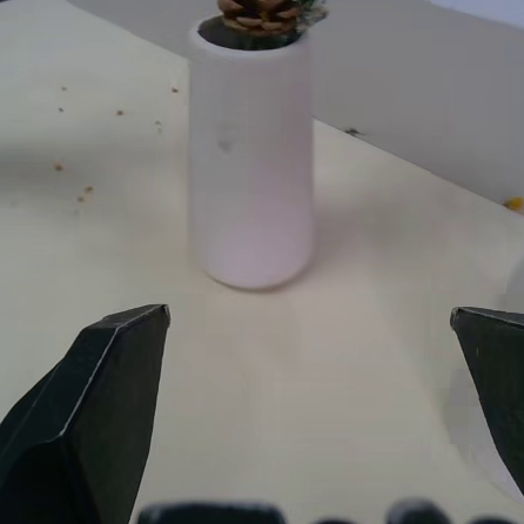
the tall vase at x=250, y=98 measured width: 6.5 cm
direct distance the pine cone at x=250, y=13–the tall vase at x=250, y=98: 3.4 cm
